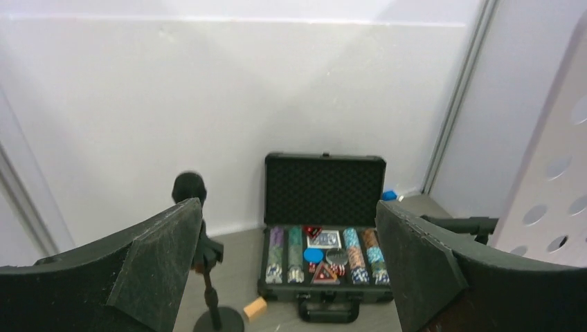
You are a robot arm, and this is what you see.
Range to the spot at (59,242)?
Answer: ~0.755 m.
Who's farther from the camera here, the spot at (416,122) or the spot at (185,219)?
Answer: The spot at (416,122).
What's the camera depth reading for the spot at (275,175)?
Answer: ~0.831 m.
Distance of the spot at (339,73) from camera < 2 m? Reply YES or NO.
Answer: YES.
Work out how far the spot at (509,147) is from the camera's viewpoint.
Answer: ~0.826 m.
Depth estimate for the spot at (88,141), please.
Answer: ~0.668 m.
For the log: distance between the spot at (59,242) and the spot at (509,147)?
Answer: ~1.224 m.
